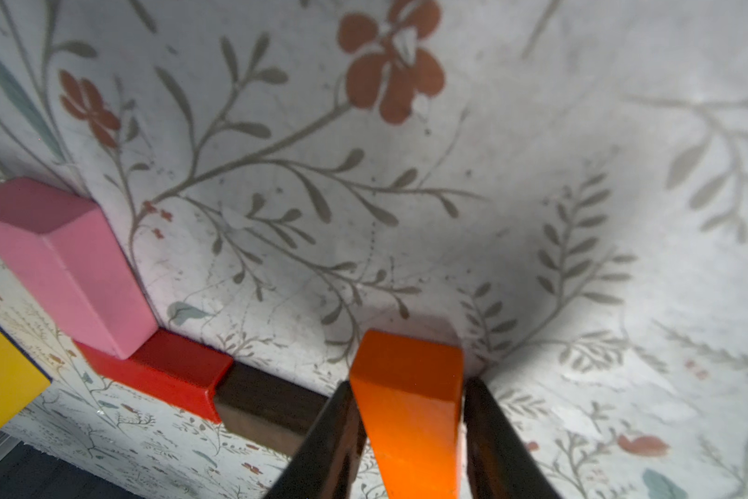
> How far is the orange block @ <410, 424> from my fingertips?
Approximately 9 millimetres.
